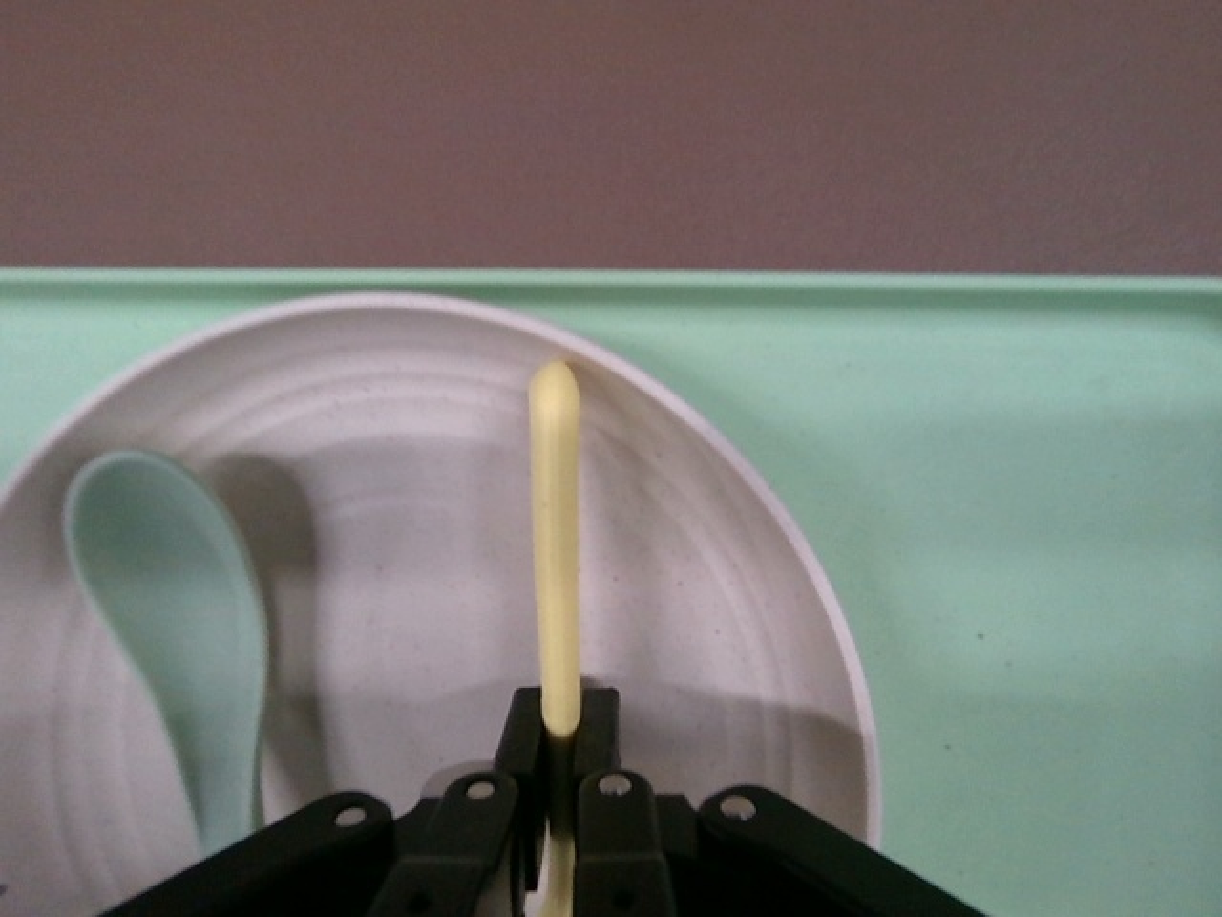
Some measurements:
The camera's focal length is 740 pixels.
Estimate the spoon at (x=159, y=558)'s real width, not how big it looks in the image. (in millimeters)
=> Approx. 31 millimeters
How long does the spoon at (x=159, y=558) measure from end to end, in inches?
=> Approx. 3.0 inches
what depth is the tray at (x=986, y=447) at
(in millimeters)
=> Approx. 162 millimeters
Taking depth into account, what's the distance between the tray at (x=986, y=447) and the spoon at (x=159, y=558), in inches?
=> Approx. 7.2 inches
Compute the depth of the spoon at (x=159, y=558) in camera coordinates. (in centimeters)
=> Approx. 15.8 centimeters
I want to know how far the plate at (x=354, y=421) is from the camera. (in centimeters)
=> Approx. 17.0 centimeters
